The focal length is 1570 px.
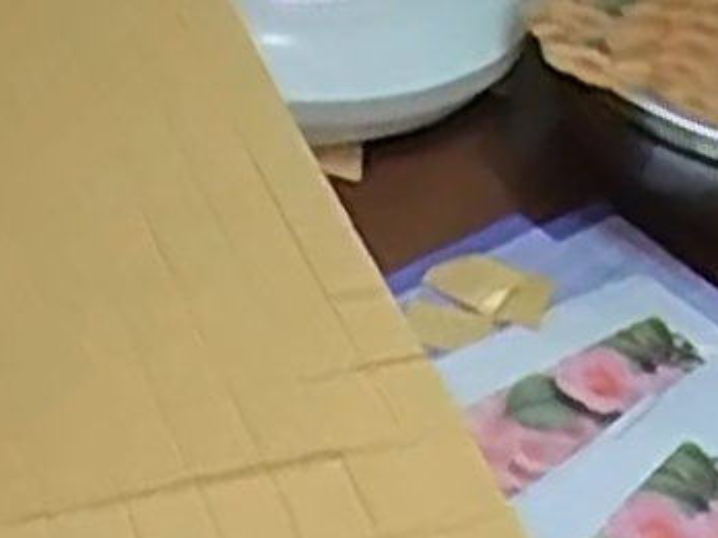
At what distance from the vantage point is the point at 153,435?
12.14 inches

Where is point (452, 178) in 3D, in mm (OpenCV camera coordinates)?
(26, -26, 454)

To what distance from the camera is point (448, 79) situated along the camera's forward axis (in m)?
0.430

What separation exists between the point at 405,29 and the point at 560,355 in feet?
0.363

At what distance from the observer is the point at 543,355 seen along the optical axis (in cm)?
37.3

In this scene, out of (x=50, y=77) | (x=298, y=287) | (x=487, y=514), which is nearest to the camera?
(x=487, y=514)

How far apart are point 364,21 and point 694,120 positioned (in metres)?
0.095

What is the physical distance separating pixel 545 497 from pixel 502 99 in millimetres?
162

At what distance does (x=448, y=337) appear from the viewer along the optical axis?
0.373 m

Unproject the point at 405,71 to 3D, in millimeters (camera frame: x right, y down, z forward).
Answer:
(12, -53, 424)

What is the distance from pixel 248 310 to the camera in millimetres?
343

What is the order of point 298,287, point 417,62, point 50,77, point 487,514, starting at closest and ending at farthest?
point 487,514 → point 298,287 → point 50,77 → point 417,62

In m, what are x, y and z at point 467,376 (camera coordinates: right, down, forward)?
(0.024, 0.024, 0.363)

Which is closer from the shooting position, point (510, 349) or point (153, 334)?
point (153, 334)

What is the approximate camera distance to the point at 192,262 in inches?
13.87

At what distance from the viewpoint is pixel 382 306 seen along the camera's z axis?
35.0 cm

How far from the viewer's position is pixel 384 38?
430 mm

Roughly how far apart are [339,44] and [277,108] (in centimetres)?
4.5

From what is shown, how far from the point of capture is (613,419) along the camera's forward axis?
36.2cm

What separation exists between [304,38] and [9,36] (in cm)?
7.9

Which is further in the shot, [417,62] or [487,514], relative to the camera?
[417,62]
